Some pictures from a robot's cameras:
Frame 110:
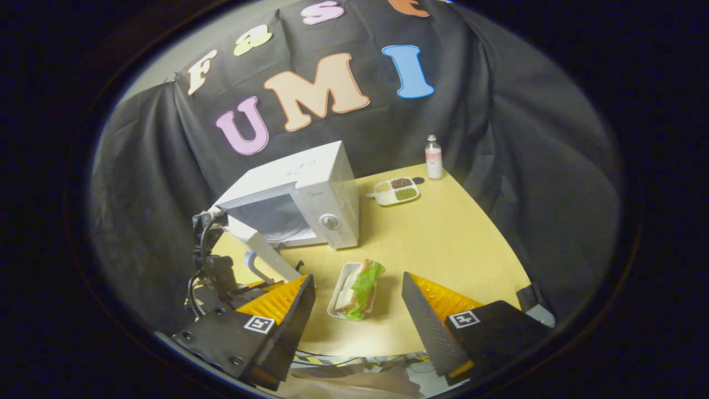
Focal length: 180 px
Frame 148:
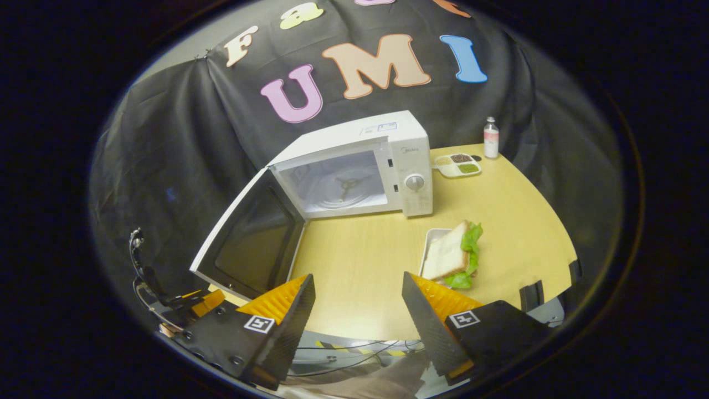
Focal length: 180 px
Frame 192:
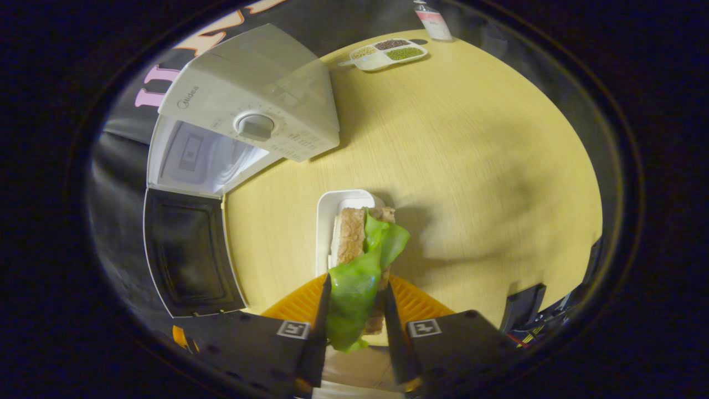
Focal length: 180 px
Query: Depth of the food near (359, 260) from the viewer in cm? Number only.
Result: 10.6
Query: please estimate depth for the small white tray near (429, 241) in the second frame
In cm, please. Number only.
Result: 37.1
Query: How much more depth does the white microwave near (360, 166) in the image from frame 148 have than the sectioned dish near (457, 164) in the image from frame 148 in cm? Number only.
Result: 14.4
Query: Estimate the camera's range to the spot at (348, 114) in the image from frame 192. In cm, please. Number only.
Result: 25.4
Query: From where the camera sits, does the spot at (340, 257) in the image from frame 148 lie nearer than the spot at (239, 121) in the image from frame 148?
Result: yes
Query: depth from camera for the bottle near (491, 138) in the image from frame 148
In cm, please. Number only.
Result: 46.0
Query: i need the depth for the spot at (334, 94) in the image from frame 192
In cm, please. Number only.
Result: 27.4
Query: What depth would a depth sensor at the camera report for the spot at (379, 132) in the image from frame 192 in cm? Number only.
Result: 22.8
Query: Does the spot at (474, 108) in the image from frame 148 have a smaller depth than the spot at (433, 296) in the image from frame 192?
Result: no
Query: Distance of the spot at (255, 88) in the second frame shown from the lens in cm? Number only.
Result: 55.5
